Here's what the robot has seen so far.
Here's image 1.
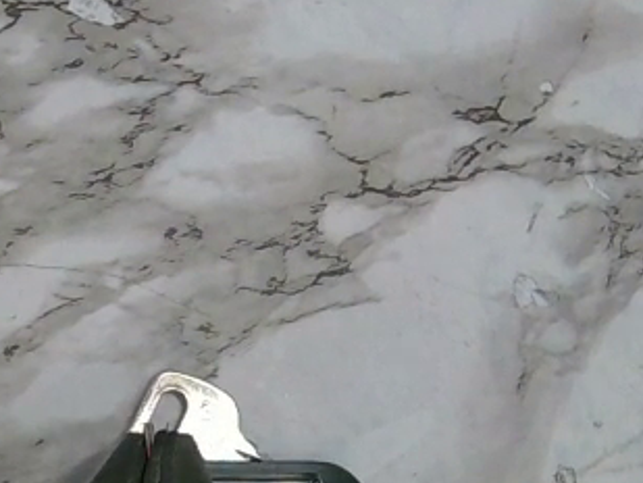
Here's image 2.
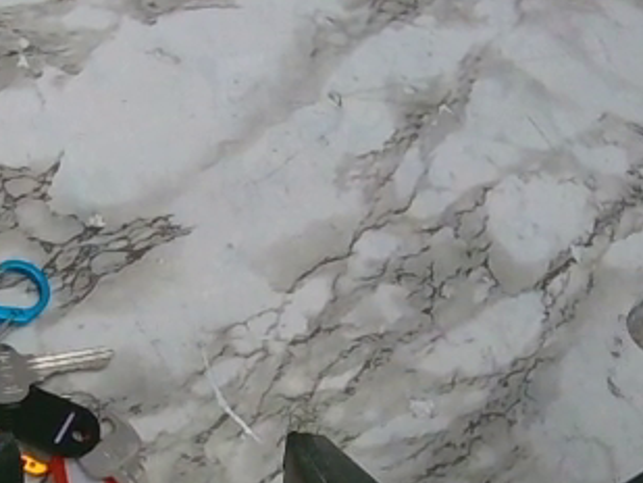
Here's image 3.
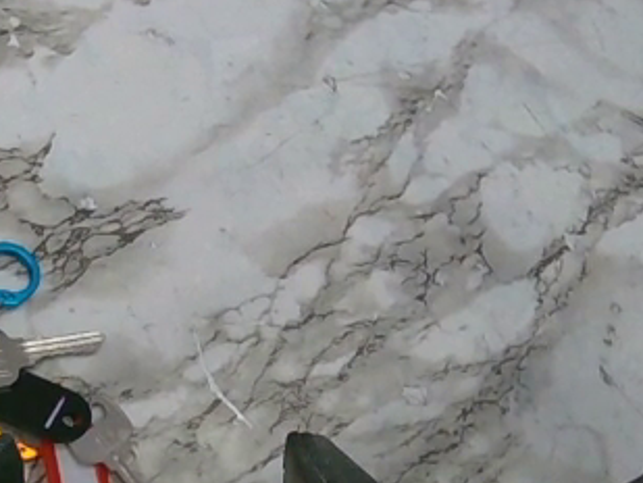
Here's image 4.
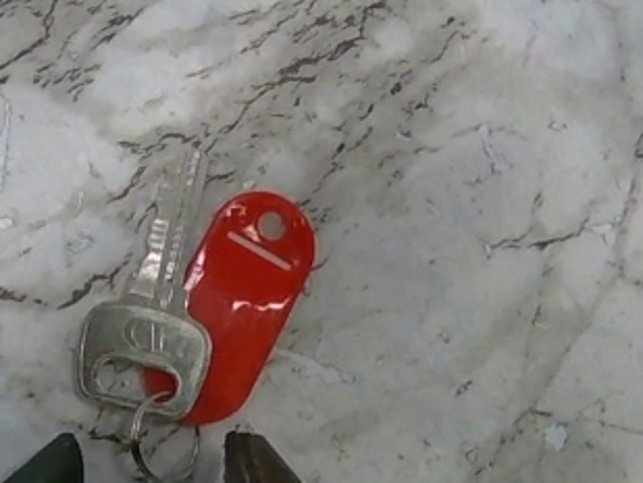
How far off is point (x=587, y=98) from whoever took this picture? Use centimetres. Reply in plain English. 20.9 centimeters.
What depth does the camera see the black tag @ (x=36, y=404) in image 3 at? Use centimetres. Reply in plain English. About 25.2 centimeters from the camera.
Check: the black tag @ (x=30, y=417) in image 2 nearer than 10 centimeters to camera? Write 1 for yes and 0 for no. 0
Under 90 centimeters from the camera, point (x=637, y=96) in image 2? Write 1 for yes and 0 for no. 1
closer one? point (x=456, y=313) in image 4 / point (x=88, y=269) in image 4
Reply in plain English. Closer: point (x=88, y=269) in image 4
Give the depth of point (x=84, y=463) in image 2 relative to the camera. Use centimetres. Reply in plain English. Somewhere near 25.8 centimeters.
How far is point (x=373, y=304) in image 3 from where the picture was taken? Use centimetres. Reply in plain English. About 33.9 centimeters from the camera.
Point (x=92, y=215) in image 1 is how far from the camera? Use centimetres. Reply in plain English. Around 16.3 centimeters.
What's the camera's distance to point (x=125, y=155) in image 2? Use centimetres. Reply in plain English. Estimated at 32.6 centimeters.
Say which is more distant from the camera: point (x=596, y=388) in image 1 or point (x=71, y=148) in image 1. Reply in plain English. Point (x=596, y=388) in image 1, I'd say.
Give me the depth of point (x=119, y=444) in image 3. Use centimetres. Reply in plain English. Close to 26.4 centimeters.
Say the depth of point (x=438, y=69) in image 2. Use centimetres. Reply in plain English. That's 42.1 centimeters.
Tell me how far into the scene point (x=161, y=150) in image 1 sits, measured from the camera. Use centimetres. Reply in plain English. About 17.6 centimeters.
